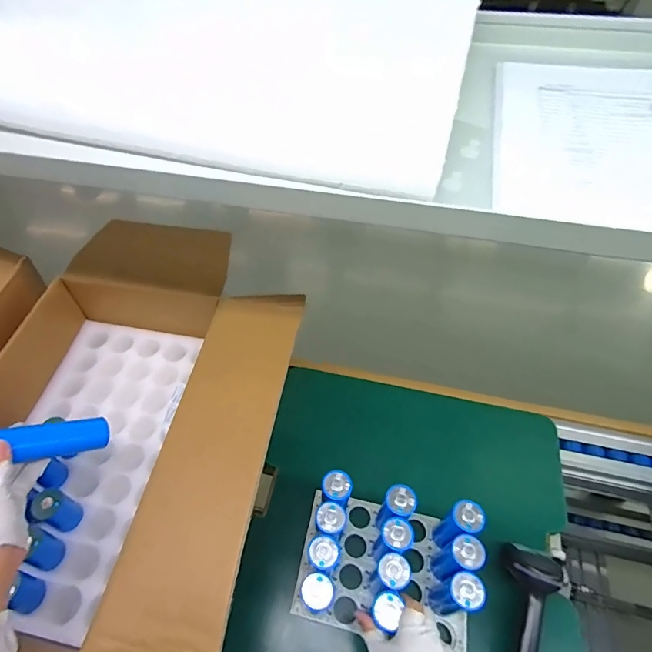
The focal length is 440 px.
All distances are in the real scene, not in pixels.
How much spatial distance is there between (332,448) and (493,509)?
28.9 centimetres

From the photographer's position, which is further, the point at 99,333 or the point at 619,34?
the point at 99,333

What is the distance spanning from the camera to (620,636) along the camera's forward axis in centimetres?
104.8

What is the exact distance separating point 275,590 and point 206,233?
24.31 inches

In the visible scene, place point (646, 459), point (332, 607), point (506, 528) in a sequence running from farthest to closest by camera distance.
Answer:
1. point (646, 459)
2. point (506, 528)
3. point (332, 607)

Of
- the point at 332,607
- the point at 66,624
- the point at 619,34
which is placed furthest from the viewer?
the point at 332,607

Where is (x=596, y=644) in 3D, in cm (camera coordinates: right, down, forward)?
(63.2, 75.8, 105.9)

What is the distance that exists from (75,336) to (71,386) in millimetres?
90

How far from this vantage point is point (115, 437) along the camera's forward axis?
65.5 cm

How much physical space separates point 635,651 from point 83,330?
1.368 m

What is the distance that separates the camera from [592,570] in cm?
114.3

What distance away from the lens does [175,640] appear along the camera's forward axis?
1.256ft

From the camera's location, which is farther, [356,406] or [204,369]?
[356,406]

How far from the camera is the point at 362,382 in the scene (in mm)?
864

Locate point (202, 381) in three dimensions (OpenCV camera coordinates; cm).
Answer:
(-16.6, 7.6, 56.5)

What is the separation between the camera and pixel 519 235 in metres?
0.332

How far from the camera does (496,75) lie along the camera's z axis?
0.428m

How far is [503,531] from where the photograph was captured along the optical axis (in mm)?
722

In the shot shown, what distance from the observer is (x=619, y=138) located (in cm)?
37.6

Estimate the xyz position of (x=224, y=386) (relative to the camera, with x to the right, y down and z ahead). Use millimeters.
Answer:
(-134, 80, 554)

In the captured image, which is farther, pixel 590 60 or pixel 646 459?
pixel 646 459

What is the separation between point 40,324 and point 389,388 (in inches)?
24.46

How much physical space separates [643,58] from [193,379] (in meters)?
0.581
